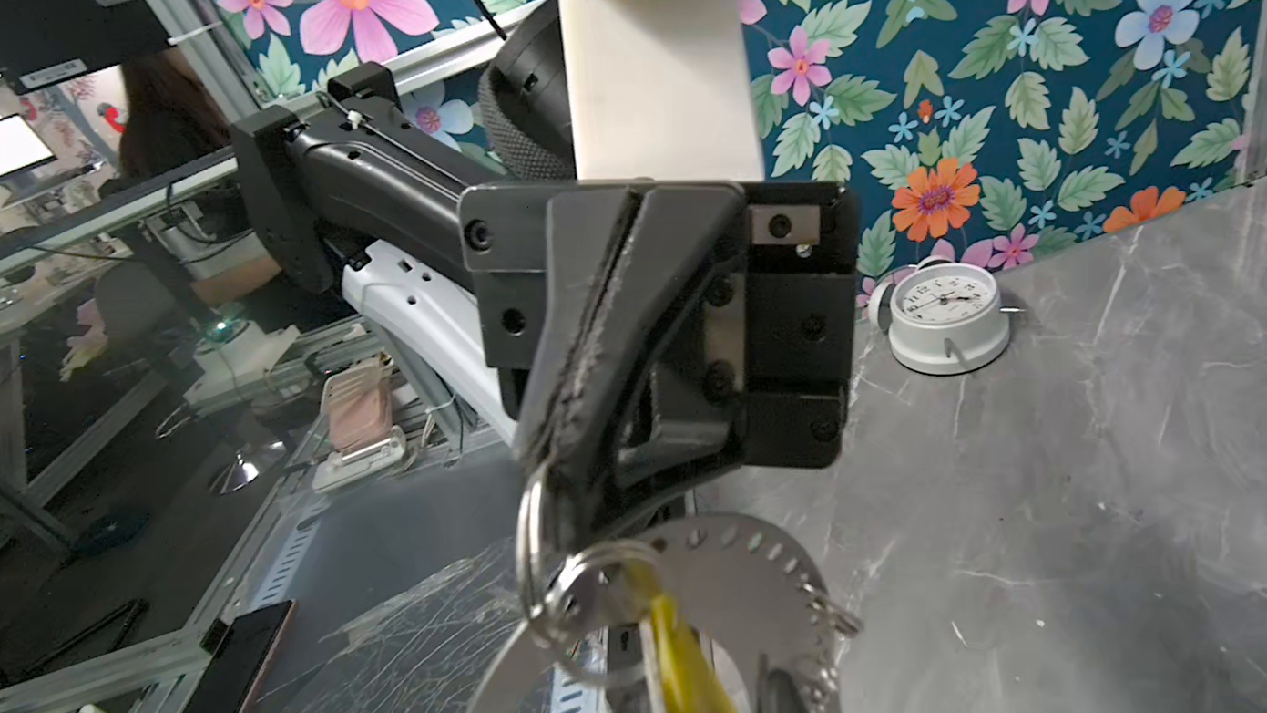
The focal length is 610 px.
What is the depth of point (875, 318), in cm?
65.0
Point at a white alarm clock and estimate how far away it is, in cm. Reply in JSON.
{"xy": [939, 317], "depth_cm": 59.8}
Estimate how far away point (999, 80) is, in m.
0.668
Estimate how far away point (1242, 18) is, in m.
0.658
